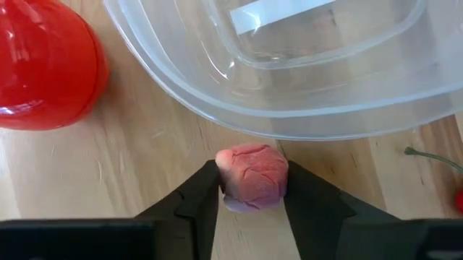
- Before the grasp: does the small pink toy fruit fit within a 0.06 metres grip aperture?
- yes
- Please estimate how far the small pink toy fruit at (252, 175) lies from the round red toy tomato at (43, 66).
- Taking depth into account, the small pink toy fruit and the round red toy tomato are 0.086 metres apart.
